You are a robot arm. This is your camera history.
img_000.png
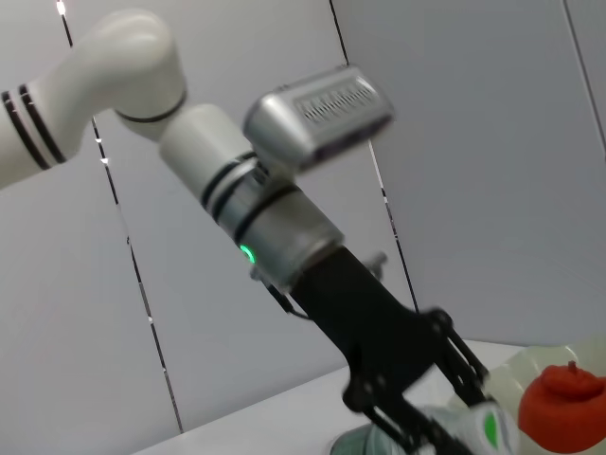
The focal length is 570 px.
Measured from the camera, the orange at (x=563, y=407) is 0.42 m away.
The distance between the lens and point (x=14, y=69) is 0.78 m.
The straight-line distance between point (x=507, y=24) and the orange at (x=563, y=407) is 0.42 m.
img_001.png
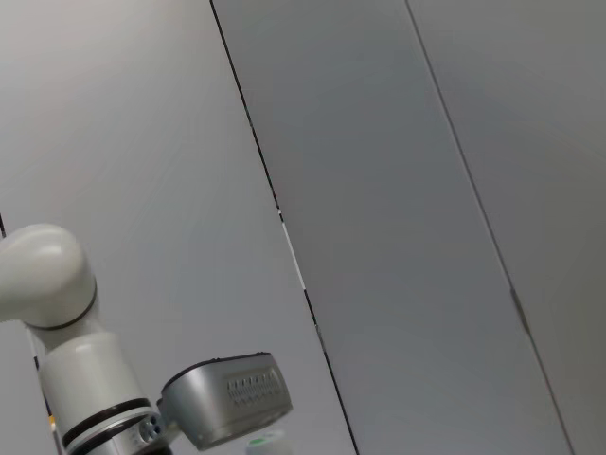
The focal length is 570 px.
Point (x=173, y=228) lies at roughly 0.89 m from the camera.
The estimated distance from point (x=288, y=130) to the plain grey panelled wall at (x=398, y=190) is 0.25 m.
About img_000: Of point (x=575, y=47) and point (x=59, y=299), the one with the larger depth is point (x=59, y=299).
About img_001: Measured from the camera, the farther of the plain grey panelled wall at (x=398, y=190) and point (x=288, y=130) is point (x=288, y=130).
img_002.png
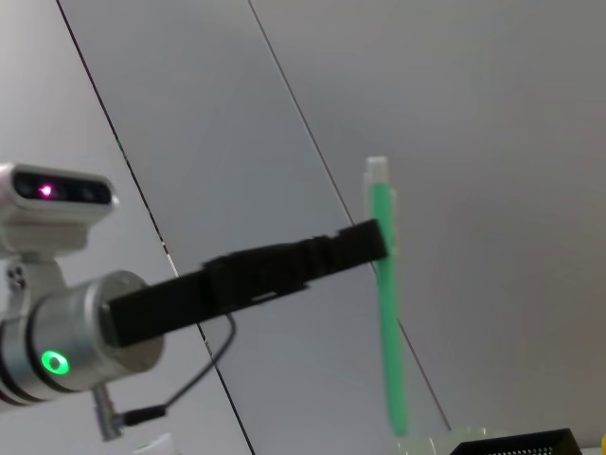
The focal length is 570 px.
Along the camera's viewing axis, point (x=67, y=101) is 0.95 m out.
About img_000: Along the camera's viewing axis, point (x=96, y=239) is 0.80 m out.
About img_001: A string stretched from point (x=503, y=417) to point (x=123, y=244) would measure 0.57 m.
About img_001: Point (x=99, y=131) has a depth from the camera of 0.88 m.
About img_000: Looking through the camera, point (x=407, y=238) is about 0.93 m away.
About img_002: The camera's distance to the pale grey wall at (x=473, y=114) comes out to 0.54 m.
